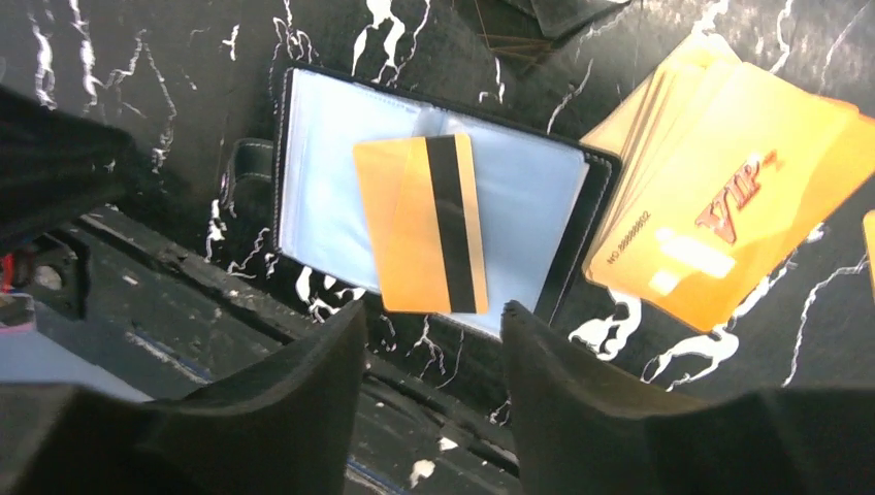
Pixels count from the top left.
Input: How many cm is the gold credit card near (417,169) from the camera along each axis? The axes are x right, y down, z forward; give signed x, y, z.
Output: (-0.9, -3.6, 19.5)
